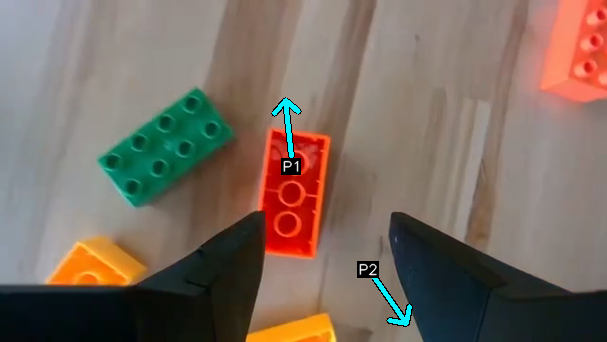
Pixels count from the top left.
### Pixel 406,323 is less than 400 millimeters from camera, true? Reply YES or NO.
YES

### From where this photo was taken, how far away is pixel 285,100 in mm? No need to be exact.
182 millimeters

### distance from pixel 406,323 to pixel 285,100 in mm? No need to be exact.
153 millimeters

